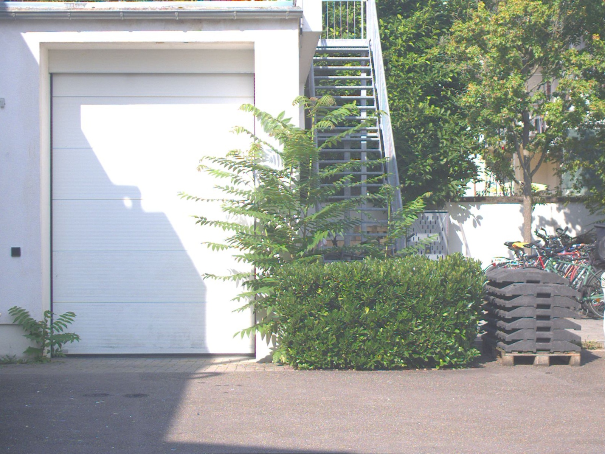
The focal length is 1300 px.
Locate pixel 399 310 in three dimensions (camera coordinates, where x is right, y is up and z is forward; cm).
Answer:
(95, -82, 1275)

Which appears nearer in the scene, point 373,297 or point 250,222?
point 373,297

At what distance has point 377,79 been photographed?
2230 cm

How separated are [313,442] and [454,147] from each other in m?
17.4

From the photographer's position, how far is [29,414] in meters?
9.86

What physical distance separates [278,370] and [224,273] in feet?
7.78

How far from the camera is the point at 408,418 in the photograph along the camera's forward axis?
9987 millimetres

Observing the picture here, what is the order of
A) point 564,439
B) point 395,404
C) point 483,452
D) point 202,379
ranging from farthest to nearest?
1. point 202,379
2. point 395,404
3. point 564,439
4. point 483,452

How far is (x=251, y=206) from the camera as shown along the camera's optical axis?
15.3 meters

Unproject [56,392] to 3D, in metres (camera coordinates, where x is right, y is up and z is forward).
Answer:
(-2.10, -1.40, 11.03)

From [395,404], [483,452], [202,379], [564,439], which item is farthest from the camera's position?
[202,379]

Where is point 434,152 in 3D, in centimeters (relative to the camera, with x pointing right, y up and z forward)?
(259, 145, 2542)

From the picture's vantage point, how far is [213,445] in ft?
28.5

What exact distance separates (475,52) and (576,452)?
14098 mm

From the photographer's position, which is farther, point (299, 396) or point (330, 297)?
point (330, 297)

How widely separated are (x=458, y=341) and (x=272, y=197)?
2748 mm

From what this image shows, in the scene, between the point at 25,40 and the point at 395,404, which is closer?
the point at 395,404

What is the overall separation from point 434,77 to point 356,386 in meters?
14.7

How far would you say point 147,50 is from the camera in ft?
50.3

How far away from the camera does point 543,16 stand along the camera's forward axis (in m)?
20.9

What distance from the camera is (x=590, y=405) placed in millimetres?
11104

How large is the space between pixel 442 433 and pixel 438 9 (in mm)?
17643

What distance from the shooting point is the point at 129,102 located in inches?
610
